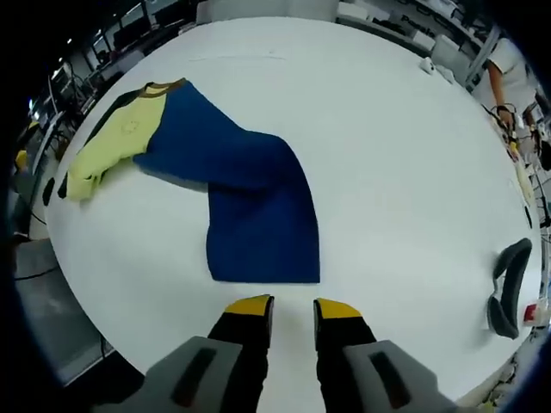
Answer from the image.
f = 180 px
Input: Depth estimate for point [148, 174], please.
(A) 0.411 m (B) 0.177 m (C) 0.116 m (D) 0.269 m
Output: B
Input: Would point [359, 344] be farther from the viewpoint than point [338, 261]?
(A) No (B) Yes
Output: A
Input: Distance of point [363, 73] from the lens?
(A) 0.710 m (B) 0.153 m (C) 0.255 m (D) 0.425 m
Output: C
Input: which one closer to camera, point [426, 144] or point [166, 299]?
(A) point [426, 144] (B) point [166, 299]
Output: B
Input: Give me the range from the camera to point [201, 332].
(A) 0.128 m (B) 0.277 m (C) 0.087 m (D) 0.188 m
Output: A
